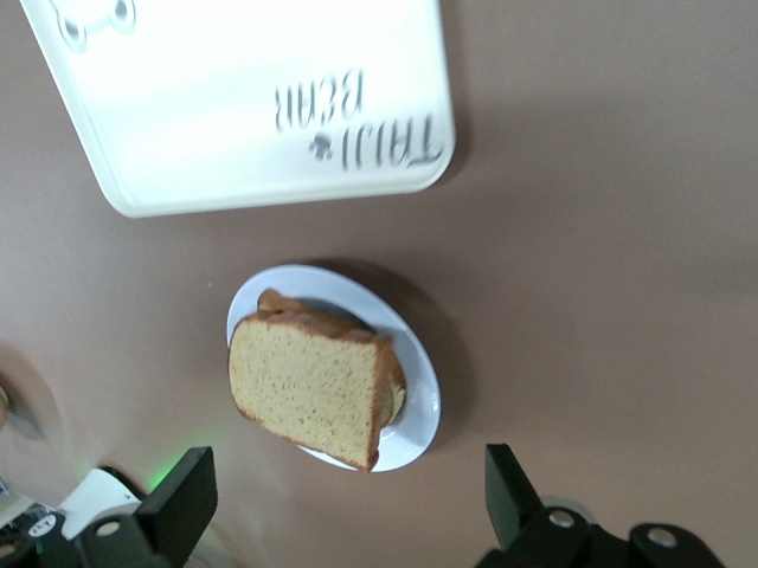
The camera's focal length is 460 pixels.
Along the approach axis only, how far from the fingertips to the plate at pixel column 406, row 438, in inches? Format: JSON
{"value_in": 9.2}
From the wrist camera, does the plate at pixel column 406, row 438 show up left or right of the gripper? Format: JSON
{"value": "right"}
